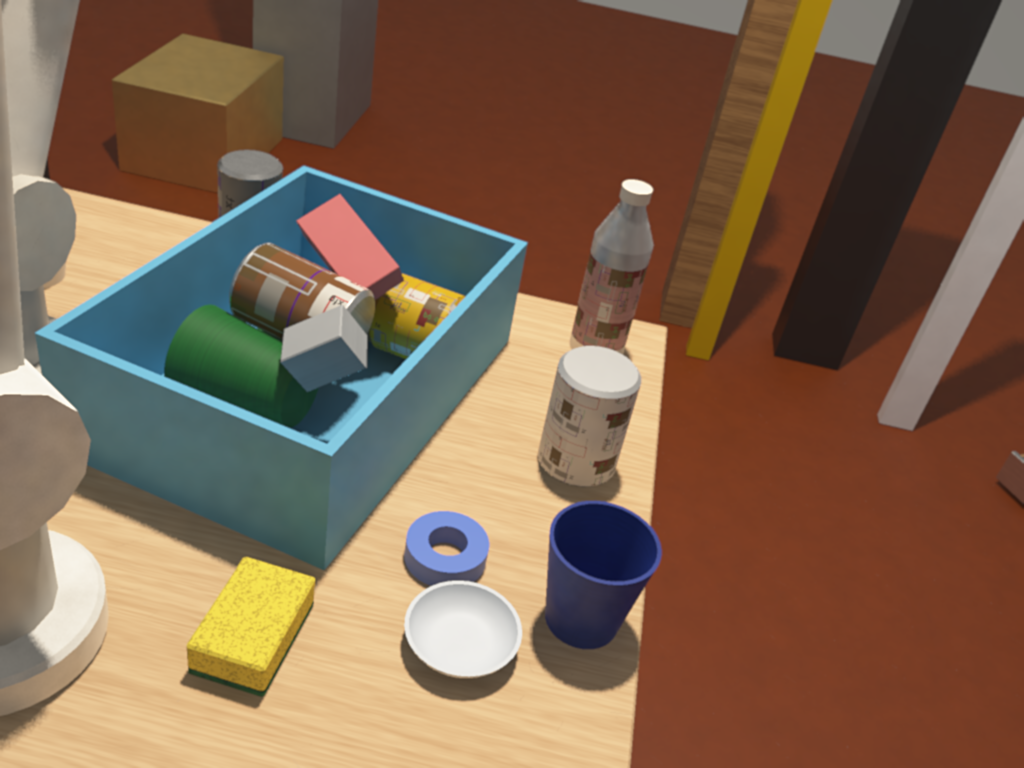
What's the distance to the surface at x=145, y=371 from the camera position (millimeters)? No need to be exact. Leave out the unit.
735
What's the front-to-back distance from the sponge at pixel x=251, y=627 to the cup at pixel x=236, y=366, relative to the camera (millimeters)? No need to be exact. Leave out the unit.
153
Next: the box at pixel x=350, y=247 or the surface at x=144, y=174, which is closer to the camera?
box at pixel x=350, y=247
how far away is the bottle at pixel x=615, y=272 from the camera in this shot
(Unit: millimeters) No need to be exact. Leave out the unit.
986
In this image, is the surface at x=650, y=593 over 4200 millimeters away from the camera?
no
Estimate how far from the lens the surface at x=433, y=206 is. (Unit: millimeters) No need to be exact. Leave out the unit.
2941
